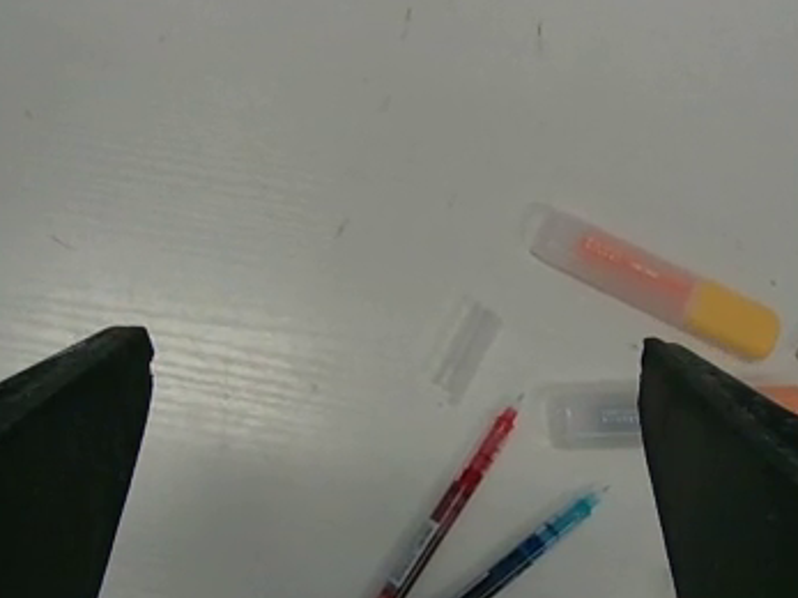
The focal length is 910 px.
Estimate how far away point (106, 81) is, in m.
0.388
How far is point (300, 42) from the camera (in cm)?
40.8
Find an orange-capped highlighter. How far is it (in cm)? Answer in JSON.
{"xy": [688, 302], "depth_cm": 40.2}
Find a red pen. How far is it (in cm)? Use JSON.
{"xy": [433, 532], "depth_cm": 37.2}
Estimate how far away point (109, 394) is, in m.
0.132
